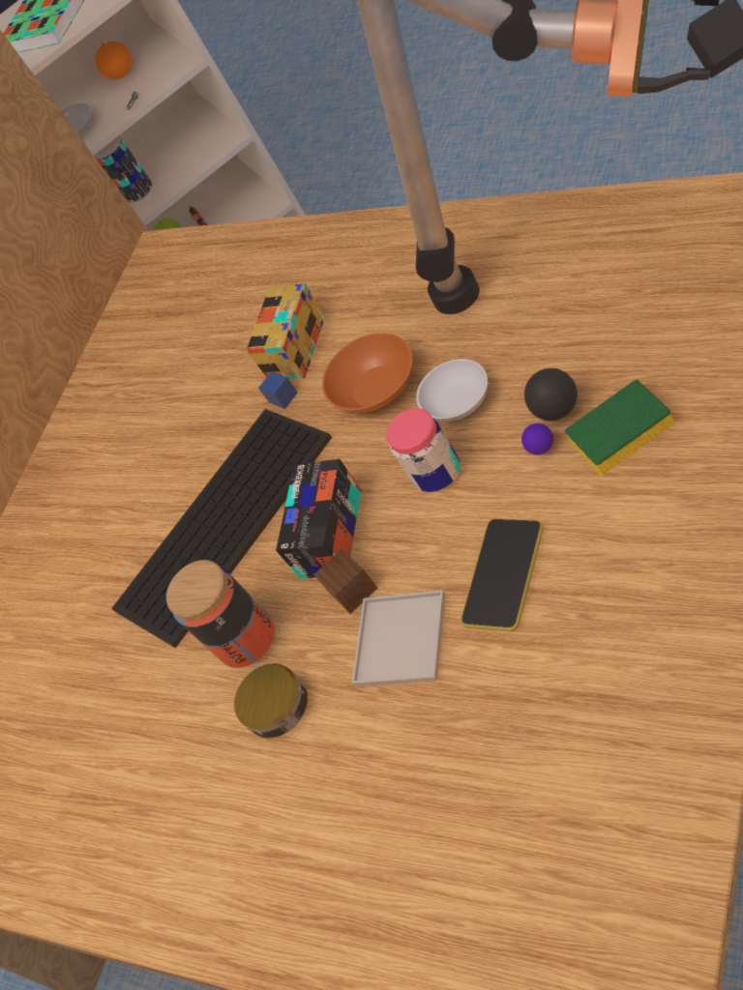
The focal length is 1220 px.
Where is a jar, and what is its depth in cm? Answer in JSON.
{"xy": [221, 613], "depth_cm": 143.9}
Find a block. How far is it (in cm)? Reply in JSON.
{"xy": [345, 581], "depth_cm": 148.1}
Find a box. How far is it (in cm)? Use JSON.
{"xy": [286, 331], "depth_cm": 174.3}
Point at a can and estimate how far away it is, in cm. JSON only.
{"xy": [270, 700], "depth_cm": 144.2}
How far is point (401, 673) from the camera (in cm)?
143.0
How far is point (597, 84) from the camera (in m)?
2.91
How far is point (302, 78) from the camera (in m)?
3.44
